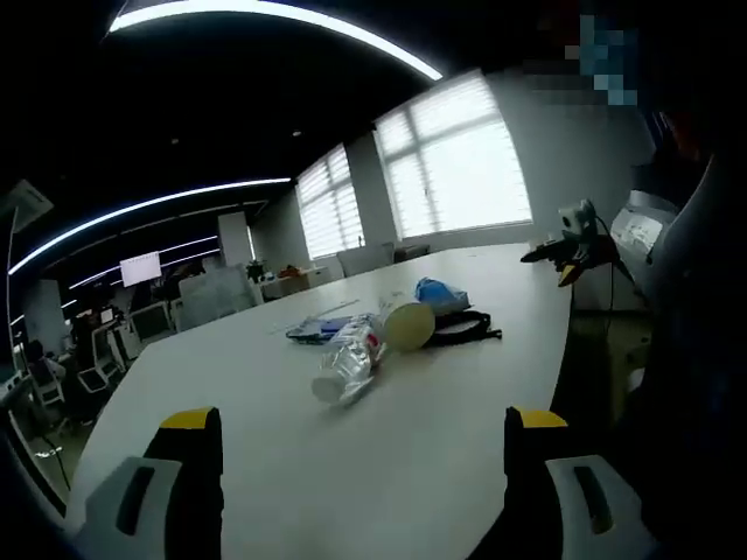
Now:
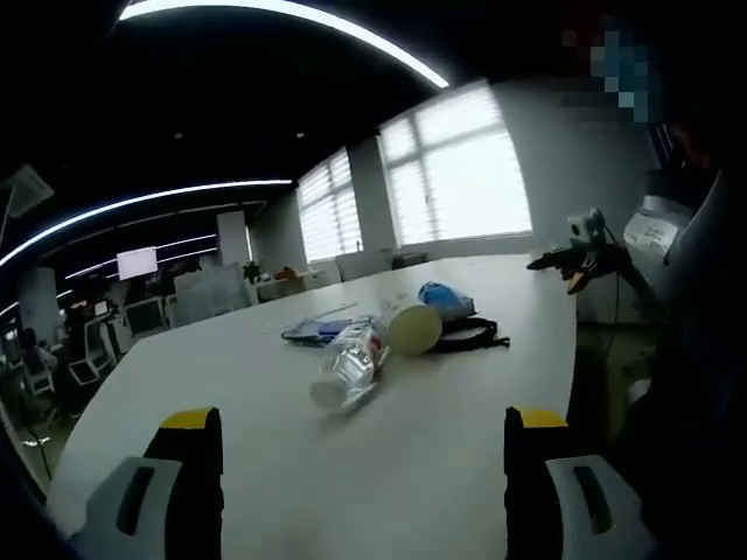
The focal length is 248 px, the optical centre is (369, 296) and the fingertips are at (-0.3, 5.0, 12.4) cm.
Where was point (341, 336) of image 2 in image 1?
[340, 334]
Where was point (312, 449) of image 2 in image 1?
[313, 446]
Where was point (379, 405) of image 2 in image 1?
[377, 398]
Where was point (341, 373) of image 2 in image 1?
[340, 368]
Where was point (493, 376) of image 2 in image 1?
[487, 368]
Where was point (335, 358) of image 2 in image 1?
[334, 355]
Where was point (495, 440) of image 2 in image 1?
[492, 435]
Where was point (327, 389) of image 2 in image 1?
[327, 384]
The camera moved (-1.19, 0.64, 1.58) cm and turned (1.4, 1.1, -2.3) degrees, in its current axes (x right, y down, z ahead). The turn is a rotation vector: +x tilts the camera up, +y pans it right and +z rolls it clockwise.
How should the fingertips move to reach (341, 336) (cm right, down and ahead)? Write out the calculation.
In image 1: (340, 334)
Lens distortion: small
Without the rotation = (340, 334) rotated by (-1.4, -1.1, 2.3) degrees = (333, 339)
Parallax in x = 333 − 341 = -8 px, too small to triangulate
Depth ≈ 28.9 cm
Right of the camera = (x − centre x) × depth / focal length = (341 − 369) × 28.9 / 248 = -3.3 cm
Down from the camera = (y − centre y) × depth / focal length = (336 − 296) × 28.9 / 248 = 4.7 cm
From the fingertips = (right, down, depth) − fingertips = (-3.3, 4.7, 28.9) − (-0.3, 5.0, 12.4) = (-3.0, -0.3, 16.5) cm
Is that point where the fingertips would close? no
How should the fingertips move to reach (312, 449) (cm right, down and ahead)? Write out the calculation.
In image 1: (313, 446)
Lens distortion: large, but it has little effect on this depth
Without the rotation = (313, 446) rotated by (-1.4, -1.1, 2.3) degrees = (301, 453)
Parallax in x = 301 − 312 = -11 px
Pixels from centre = 301 − 369 = -68 px
Depth = (focal length × move right − pixels from centre × move ahead) / parallax = (248 × (-1.19) − (-68) × 1.58) / (-11) = (-295.12 − (-107.44)) / (-11) = -187.68 / (-11) = 17.1 cm
Right of the camera ≈ -4.7 cm
Down from the camera ≈ 12.6 cm
From the fingertips = (right, down, depth) − fingertips = (-4.7, 12.6, 17.1) − (-0.3, 5.0, 12.4) = (-4.4, 7.6, 4.7) cm
Is that point where the fingertips would close? no
